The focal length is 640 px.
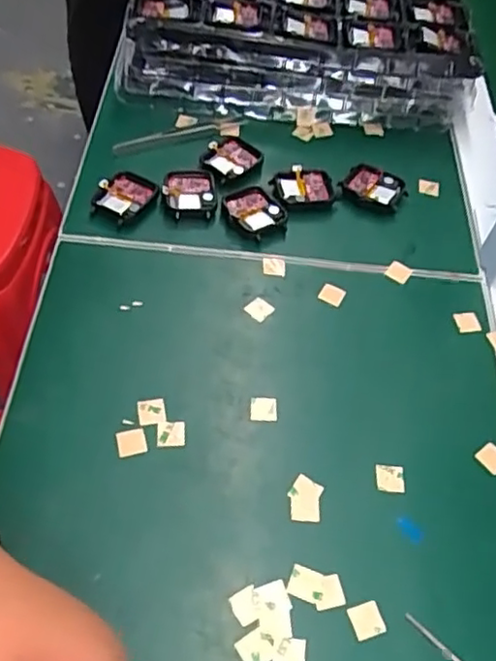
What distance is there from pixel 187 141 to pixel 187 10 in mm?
110

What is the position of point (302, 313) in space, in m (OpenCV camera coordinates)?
(0.037, -0.011, 0.428)

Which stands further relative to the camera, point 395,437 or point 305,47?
point 305,47

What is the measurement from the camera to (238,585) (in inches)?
12.43

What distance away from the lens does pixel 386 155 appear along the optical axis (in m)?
0.521

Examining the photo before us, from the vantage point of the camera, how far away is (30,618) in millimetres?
235

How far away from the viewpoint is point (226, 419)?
0.374 m

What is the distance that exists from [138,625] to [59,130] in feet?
5.147

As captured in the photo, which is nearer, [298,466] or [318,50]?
[298,466]

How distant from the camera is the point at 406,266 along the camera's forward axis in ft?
1.503

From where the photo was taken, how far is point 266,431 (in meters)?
0.372

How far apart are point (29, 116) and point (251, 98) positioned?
133.3 centimetres

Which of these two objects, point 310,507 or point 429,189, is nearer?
point 310,507

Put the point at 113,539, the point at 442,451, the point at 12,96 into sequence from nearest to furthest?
the point at 113,539 → the point at 442,451 → the point at 12,96

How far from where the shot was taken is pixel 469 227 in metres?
0.487

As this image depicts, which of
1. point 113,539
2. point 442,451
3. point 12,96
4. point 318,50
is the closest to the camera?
point 113,539

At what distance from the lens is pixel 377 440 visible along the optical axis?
37.2 centimetres

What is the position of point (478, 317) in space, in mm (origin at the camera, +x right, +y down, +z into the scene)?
(156, -9, 435)

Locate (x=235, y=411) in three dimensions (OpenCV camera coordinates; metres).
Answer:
(-0.007, 0.048, 0.377)

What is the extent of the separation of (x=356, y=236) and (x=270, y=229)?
6.5cm

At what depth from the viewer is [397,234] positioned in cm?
48.0

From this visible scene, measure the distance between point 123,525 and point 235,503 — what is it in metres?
0.061

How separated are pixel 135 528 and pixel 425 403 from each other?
18.9cm
